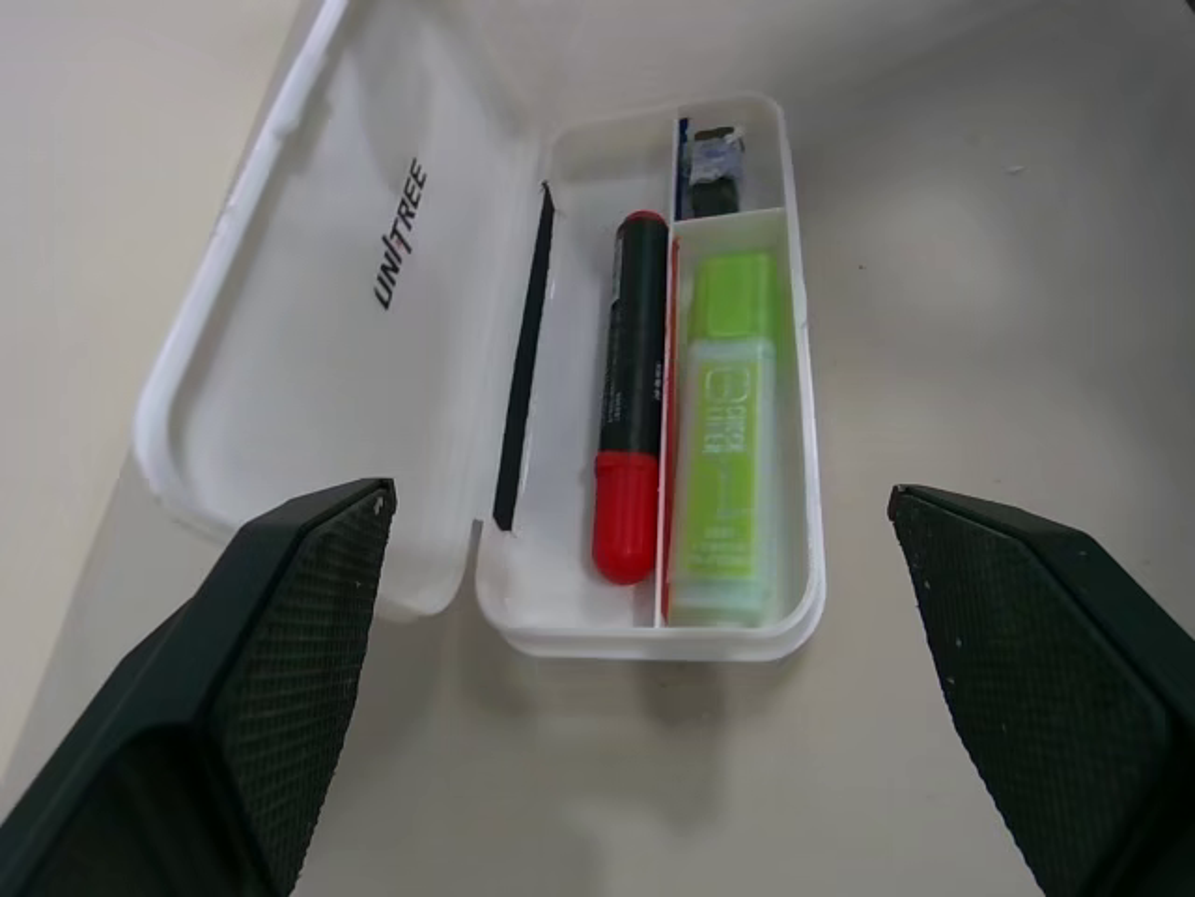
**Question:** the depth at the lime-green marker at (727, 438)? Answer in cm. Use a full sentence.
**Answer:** The distance from the camera to the lime-green marker at (727, 438) comes out to 19.7 cm.

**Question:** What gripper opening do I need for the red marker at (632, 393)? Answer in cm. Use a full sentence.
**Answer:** The span of the red marker at (632, 393) from edge to edge is 1.7 cm.

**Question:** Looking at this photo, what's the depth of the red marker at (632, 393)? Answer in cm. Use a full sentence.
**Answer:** The depth of the red marker at (632, 393) is 20.9 cm.

